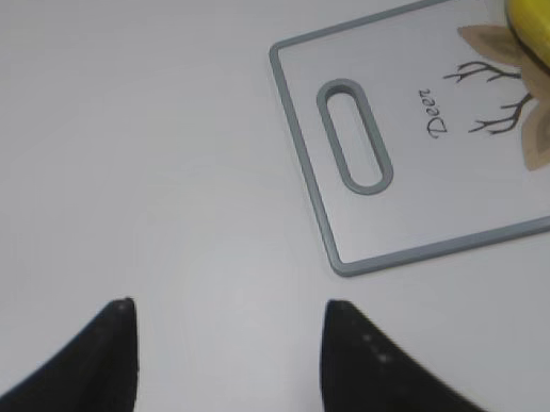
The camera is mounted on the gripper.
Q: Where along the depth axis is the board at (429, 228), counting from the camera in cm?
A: 39.3 cm.
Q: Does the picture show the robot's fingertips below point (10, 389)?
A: No.
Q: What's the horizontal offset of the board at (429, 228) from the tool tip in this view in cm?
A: Right: 15.4 cm.
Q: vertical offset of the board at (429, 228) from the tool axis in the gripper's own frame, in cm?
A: Down: 8.5 cm.
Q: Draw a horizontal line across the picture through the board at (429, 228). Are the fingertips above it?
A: No.
